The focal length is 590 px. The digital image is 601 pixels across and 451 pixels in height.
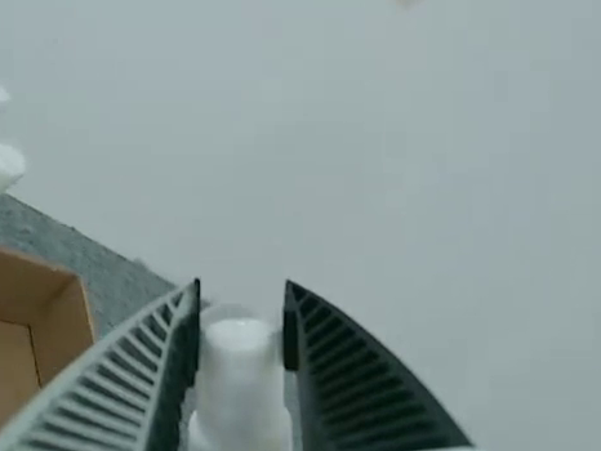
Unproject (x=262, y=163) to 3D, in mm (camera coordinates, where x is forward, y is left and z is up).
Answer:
(587, 38, 63)

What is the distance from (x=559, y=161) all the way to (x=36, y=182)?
1.745 feet

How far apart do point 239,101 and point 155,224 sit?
16.2cm

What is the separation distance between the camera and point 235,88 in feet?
1.760

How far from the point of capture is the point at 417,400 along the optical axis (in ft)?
0.301

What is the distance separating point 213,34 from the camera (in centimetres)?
50.3

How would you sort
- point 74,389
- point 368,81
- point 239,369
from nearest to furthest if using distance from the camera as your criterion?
1. point 74,389
2. point 239,369
3. point 368,81

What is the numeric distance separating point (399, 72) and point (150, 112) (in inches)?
9.39

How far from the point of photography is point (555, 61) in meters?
0.571

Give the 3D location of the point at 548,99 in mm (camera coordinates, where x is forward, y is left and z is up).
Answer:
(591, -246, 125)

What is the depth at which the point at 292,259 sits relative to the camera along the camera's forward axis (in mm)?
659

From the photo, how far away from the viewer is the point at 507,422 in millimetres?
789

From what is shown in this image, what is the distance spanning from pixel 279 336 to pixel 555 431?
77.4cm

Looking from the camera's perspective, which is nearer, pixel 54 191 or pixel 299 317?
pixel 299 317

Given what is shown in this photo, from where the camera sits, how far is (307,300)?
4.71 inches

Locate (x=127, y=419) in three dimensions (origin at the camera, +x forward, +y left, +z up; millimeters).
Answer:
(88, 26, -29)

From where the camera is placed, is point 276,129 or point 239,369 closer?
point 239,369

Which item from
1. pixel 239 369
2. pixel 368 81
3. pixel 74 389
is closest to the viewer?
pixel 74 389

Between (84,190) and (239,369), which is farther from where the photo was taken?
(84,190)

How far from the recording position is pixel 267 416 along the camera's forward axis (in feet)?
0.425

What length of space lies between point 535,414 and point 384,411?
2.534ft

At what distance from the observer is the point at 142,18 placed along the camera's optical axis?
0.481m

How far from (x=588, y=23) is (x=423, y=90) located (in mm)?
161
